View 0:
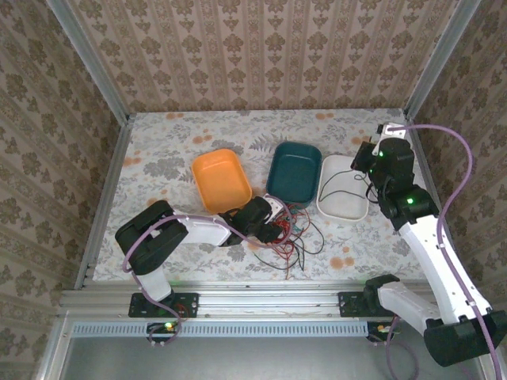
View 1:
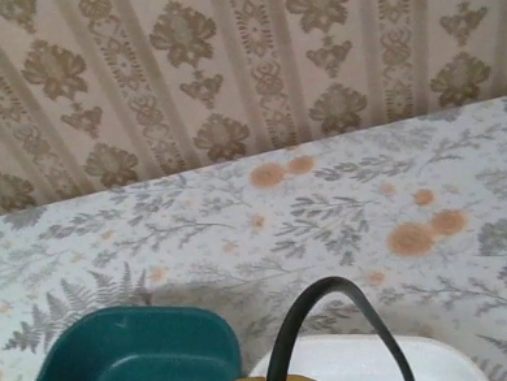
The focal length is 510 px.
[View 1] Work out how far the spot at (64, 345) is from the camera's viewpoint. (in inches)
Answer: 16.1 inches
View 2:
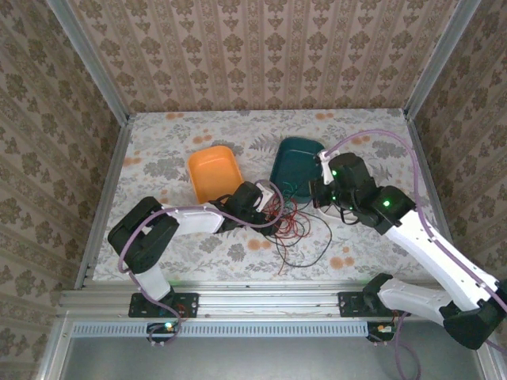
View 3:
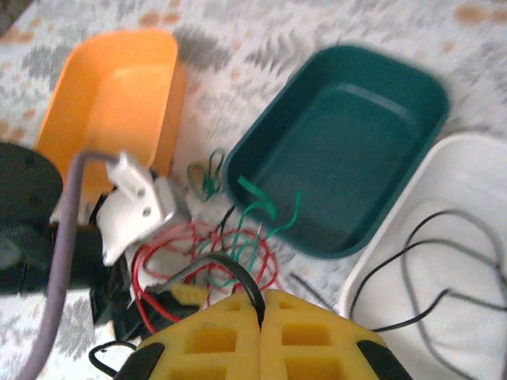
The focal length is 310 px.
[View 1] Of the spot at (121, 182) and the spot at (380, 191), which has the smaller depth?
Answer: the spot at (380, 191)
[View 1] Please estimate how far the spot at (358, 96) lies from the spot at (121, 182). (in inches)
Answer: 12.2 inches
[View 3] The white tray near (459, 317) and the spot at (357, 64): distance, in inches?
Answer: 11.7 inches
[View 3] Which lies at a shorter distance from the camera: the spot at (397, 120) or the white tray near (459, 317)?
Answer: the white tray near (459, 317)
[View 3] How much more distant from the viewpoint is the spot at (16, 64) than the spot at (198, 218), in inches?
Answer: 6.4 inches
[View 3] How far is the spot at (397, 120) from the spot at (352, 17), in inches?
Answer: 7.6 inches
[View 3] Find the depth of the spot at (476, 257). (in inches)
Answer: 12.3 inches
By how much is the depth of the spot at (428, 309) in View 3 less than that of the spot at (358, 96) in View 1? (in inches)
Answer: 11.1 inches
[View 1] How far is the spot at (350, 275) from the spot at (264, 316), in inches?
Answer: 3.4 inches
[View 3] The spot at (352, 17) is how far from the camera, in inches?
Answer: 18.2 inches
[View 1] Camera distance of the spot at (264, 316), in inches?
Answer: 17.9 inches
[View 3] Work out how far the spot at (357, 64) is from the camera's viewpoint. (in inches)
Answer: 14.9 inches
